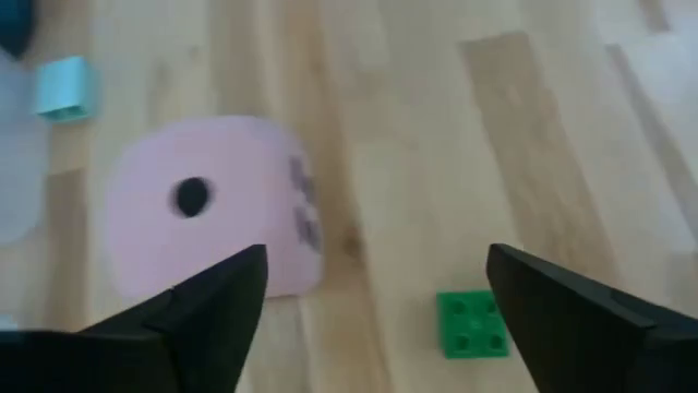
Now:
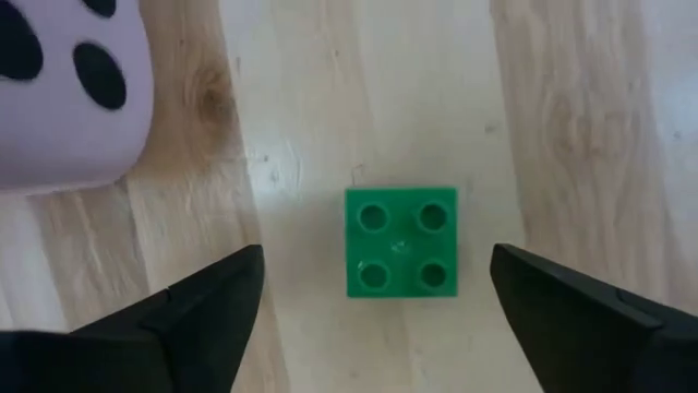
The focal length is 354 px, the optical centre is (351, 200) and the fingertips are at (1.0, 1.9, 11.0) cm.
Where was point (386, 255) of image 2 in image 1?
[468, 330]
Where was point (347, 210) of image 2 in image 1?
[440, 304]
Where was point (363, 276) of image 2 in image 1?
[455, 343]
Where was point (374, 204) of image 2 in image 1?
[458, 300]
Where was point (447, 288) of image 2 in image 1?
[503, 350]
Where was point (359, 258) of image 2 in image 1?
[451, 332]
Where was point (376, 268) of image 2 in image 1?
[462, 337]
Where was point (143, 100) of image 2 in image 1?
[323, 248]
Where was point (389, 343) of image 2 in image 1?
out of view
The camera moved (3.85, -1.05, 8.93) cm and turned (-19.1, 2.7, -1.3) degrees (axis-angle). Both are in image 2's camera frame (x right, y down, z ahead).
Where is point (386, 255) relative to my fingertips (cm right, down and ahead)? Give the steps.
Match in image 1: (468, 330)
Lens distortion: small
Corrected for the turn = (468, 330) rotated by (19.1, -2.7, 1.3) degrees = (442, 208)
Shift in x = 442 - 386 = 56 px
Pixels from centre = 442 - 351 = 91 px
Depth = (focal length × move right - pixels from centre × move ahead) / shift = (354 × 3.85 - 91 × 8.93) / 56 = (1362.9 - 812.63) / 56 = 550.27 / 56 = 9.8 cm
Right of the camera = (x - centre x) × depth / focal length = (386 - 351) × 9.8 / 354 = 1.0 cm
Down from the camera = (y - centre y) × depth / focal length = (255 - 200) × 9.8 / 354 = 1.5 cm
From the fingertips = (right, down, depth) - fingertips = (1.0, 1.5, 9.8) - (1.0, 1.9, 11.0) = (0.0, -0.4, -1.2) cm
Would the fingertips close on that exact spot? yes
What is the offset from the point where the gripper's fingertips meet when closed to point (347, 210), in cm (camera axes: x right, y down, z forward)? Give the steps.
Match in image 1: (440, 304)
Lens distortion: small
Corrected for the turn = (440, 304) rotated by (19.1, -2.7, 1.3) degrees = (418, 184)
Shift in x = 418 - 347 = 71 px
Pixels from centre = 418 - 351 = 67 px
Depth = (focal length × move right - pixels from centre × move ahead) / shift = (354 × 3.85 - 67 × 8.93) / 71 = (1362.9 - 598.31) / 71 = 764.59 / 71 = 10.8 cm
Right of the camera = (x - centre x) × depth / focal length = (347 - 351) × 10.8 / 354 = -0.1 cm
Down from the camera = (y - centre y) × depth / focal length = (210 - 200) × 10.8 / 354 = 0.3 cm
From the fingertips = (right, down, depth) - fingertips = (-0.1, 0.3, 10.8) - (1.0, 1.9, 11.0) = (-1.1, -1.6, -0.2) cm
Would the fingertips close on that exact spot? maybe
